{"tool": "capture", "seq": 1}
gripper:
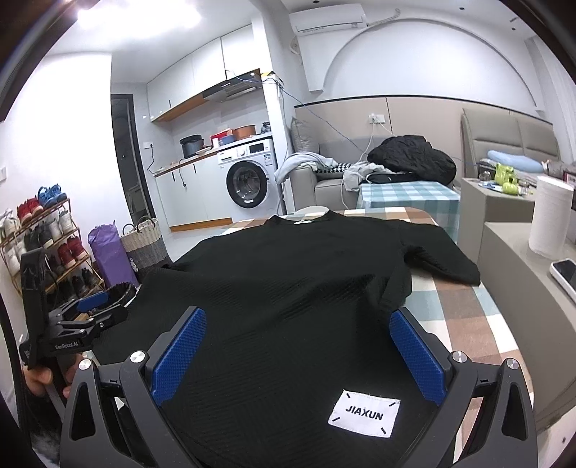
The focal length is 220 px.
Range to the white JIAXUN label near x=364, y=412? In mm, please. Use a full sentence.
From where the picture was taken, the white JIAXUN label near x=364, y=412 is about 145 millimetres away.
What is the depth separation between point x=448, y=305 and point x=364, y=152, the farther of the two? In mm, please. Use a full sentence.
Along the optical axis, point x=364, y=152 is offset behind point x=448, y=305 by 2041 millimetres.
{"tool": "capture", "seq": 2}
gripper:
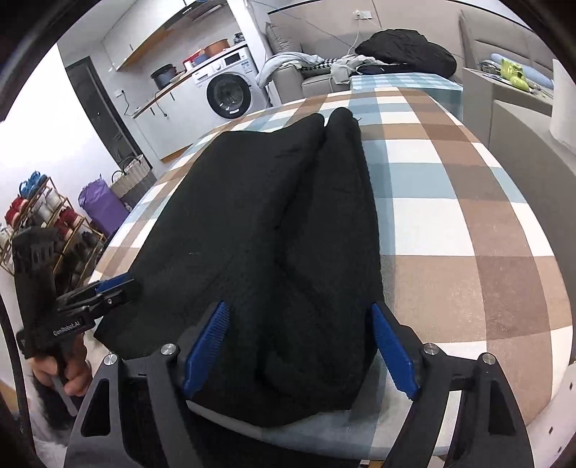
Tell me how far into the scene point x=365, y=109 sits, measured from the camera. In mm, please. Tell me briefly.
The camera is separated from point x=365, y=109 by 362 millimetres.
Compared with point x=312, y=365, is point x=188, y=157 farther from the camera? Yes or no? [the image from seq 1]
yes
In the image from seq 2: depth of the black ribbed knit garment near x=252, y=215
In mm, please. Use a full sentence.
In camera coordinates, the black ribbed knit garment near x=252, y=215 has a depth of 180 millimetres.
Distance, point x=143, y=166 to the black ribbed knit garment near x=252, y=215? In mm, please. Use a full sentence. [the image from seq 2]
Between point x=143, y=166 and the black ribbed knit garment near x=252, y=215, the distance is 1763 millimetres.
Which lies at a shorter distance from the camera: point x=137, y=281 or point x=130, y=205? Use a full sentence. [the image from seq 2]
Of point x=137, y=281 and point x=130, y=205, the camera is closer to point x=137, y=281.
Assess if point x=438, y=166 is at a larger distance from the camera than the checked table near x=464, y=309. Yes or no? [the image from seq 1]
yes
